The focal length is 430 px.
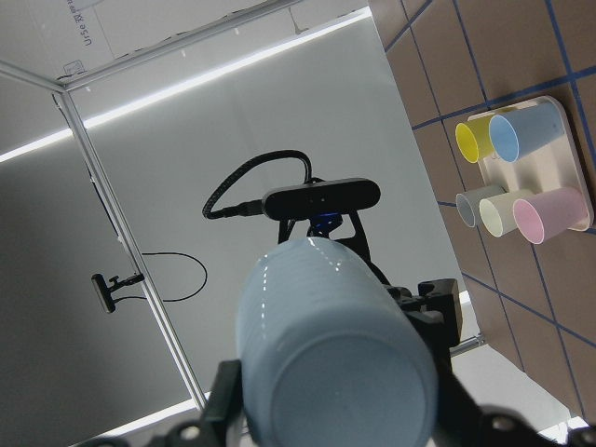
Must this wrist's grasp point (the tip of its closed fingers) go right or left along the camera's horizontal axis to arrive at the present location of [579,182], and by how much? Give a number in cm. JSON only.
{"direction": "right", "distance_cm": 40.3}

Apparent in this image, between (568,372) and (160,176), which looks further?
(160,176)

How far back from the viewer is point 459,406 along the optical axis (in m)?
0.120

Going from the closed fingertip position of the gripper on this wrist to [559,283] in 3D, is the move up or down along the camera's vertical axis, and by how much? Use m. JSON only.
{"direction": "down", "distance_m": 0.053}

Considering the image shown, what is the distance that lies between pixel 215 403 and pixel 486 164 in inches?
35.70

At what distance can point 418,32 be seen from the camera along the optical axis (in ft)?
3.190

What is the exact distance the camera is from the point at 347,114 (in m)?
2.339

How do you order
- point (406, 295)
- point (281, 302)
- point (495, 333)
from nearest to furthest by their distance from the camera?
point (281, 302), point (406, 295), point (495, 333)

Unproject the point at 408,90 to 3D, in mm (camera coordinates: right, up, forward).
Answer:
(296, 364, 1174)

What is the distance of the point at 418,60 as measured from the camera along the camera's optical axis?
3.389 ft

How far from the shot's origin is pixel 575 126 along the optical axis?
0.615 metres

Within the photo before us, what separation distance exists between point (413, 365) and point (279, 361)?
0.039 metres

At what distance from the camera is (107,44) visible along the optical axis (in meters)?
2.243

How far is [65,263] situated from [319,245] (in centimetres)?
251.7

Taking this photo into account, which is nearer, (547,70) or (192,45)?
(547,70)

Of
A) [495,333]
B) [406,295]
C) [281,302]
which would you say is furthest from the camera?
[495,333]

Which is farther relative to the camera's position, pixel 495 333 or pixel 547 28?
pixel 495 333

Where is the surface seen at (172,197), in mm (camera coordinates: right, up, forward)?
(-693, 148, 2368)

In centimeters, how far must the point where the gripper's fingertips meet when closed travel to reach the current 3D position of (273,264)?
5.1

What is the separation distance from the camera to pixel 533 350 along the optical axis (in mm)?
1037

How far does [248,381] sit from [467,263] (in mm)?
1211

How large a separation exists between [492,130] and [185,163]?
1912 millimetres

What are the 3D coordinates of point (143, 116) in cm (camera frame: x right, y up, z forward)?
(-82.9, 57.6, 230.5)

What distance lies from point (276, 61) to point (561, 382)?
1931 millimetres

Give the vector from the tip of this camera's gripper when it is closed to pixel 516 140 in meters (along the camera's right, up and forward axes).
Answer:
(0.297, 0.179, 0.456)

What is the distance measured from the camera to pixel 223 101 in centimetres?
230.6

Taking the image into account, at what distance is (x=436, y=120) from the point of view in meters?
1.077
